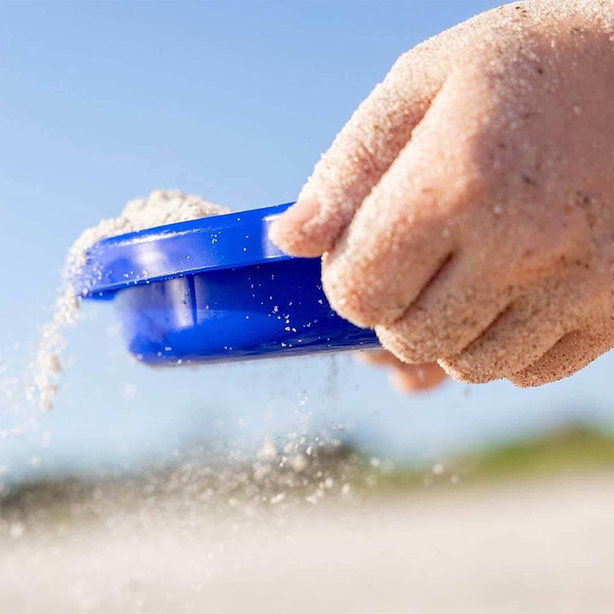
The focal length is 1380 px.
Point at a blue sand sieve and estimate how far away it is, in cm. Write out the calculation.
Pixel: (214, 292)
Edge pixels: (81, 272), (375, 336)
Apparent size = sqrt((375 - 81)**2 + (336 - 272)**2) = 301 px
Actual size ~ 8.0 cm
Distance from the camera = focal length * actual size / apparent size = 1380 * 8.0 / 301 = 36.7 cm
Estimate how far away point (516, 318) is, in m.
0.288
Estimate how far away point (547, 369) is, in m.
0.313
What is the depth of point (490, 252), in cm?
27.4
